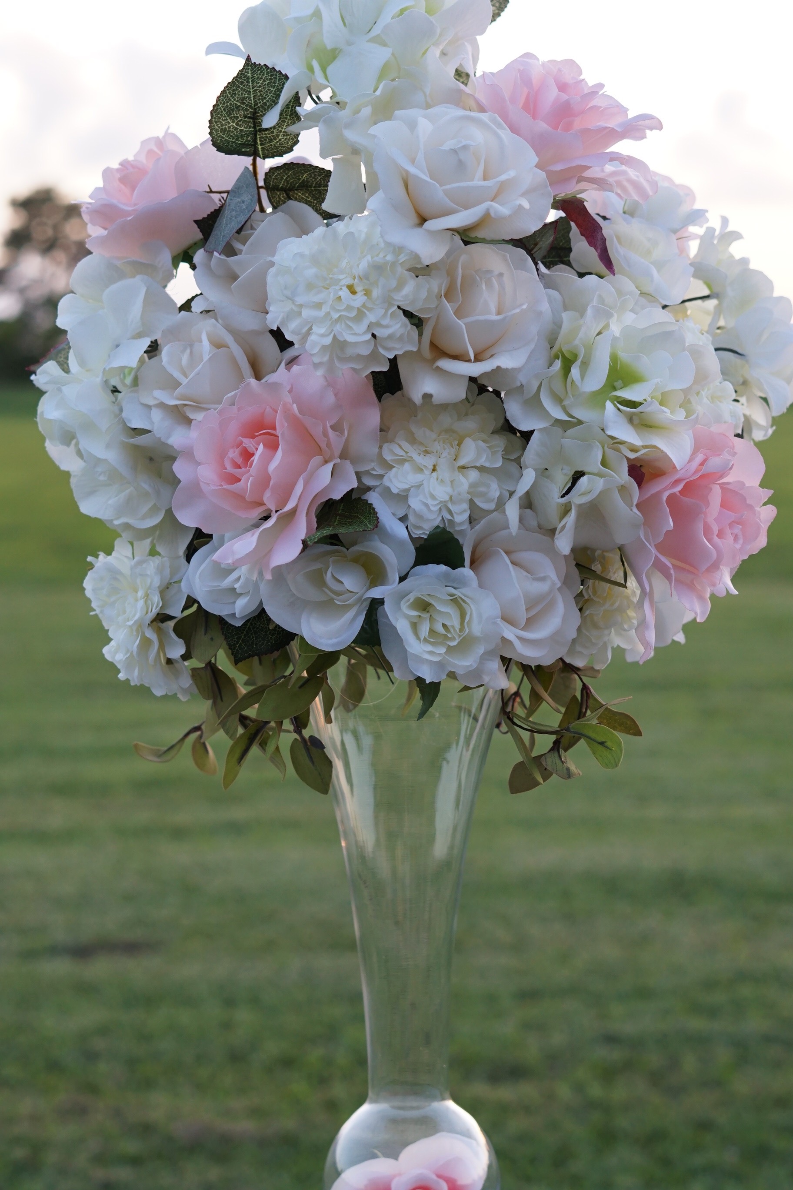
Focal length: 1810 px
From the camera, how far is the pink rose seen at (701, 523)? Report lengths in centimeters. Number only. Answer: 89.6
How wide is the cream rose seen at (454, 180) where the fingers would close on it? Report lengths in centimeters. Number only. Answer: 8.2
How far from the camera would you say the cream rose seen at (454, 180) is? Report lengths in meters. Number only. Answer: 0.847
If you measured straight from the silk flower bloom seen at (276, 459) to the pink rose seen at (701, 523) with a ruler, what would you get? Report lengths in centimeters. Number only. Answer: 21.4
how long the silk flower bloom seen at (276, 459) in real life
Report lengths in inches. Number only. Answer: 4.1
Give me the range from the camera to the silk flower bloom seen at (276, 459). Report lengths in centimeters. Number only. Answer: 85.2
